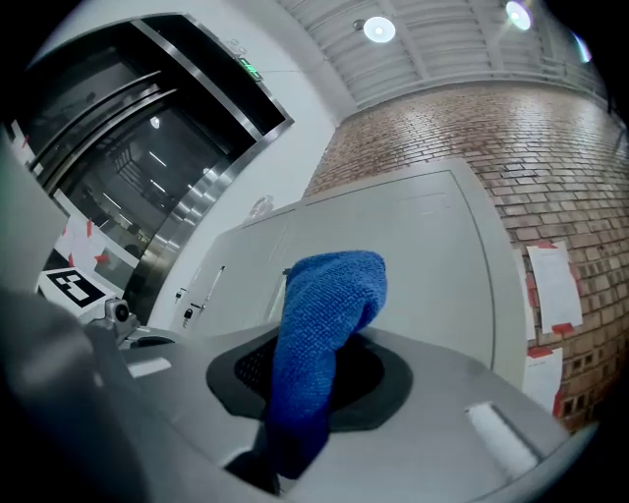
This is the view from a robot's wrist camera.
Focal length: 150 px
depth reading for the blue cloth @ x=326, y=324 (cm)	6
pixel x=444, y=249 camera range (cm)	11
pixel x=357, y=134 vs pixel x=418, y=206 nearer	pixel x=418, y=206
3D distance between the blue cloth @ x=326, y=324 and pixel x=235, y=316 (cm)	24
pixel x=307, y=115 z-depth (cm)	159
